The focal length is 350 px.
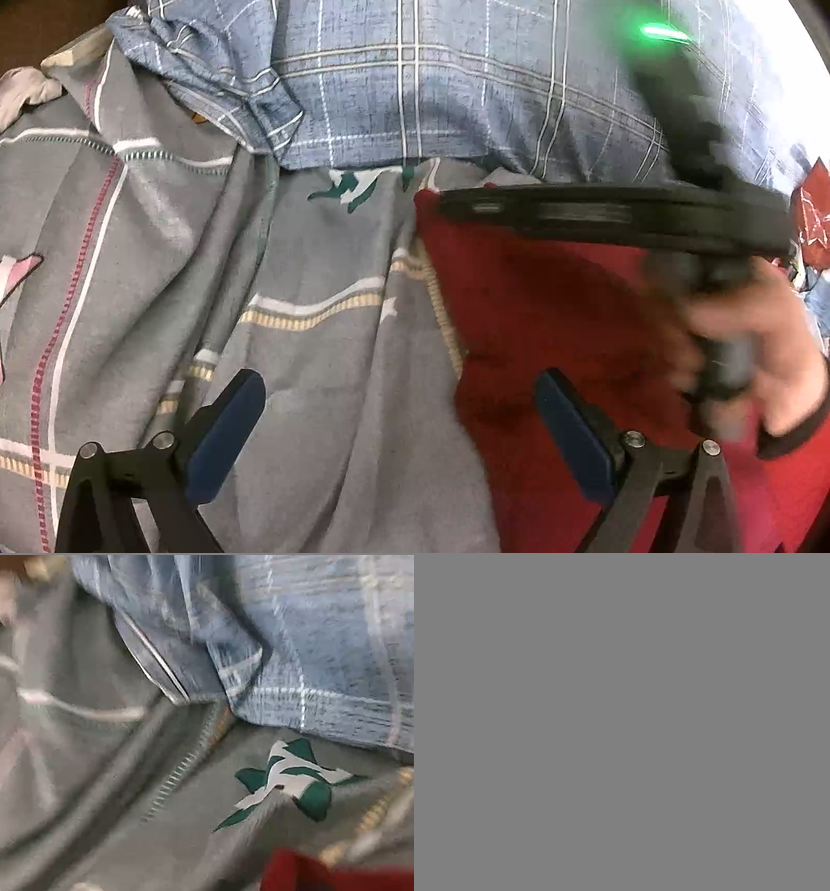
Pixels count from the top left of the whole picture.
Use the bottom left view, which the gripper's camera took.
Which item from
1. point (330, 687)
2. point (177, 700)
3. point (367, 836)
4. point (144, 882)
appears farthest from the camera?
point (177, 700)

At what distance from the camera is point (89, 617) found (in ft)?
0.868

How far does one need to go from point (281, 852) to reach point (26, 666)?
22.0cm

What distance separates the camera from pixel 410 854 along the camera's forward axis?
0.118 meters

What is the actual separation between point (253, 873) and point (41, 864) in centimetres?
14.1

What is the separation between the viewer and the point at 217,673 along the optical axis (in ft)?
0.830

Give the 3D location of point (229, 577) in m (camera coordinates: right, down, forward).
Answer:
(0.011, -0.100, 0.227)

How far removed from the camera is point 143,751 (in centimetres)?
22.9

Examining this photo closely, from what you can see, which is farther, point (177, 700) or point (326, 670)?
point (177, 700)

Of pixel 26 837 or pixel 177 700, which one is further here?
pixel 177 700

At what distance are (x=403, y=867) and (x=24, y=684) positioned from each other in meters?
0.258

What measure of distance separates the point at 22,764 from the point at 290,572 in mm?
207

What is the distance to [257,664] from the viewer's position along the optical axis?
24.1cm

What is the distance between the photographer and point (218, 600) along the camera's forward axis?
0.737 feet

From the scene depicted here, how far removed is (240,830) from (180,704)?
118 millimetres

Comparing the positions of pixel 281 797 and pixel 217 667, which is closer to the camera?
pixel 281 797

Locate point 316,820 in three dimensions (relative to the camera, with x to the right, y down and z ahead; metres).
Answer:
(0.047, 0.041, 0.142)

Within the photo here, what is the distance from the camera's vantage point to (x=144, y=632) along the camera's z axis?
251 mm

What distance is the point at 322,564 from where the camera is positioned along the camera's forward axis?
0.164 m

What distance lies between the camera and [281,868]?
0.421 ft

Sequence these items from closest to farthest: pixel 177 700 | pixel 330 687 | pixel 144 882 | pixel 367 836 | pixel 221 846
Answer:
pixel 367 836
pixel 221 846
pixel 144 882
pixel 330 687
pixel 177 700

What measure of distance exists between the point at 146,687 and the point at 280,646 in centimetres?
9.5

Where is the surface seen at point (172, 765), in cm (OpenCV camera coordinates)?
(-2.4, 2.8, 23.8)
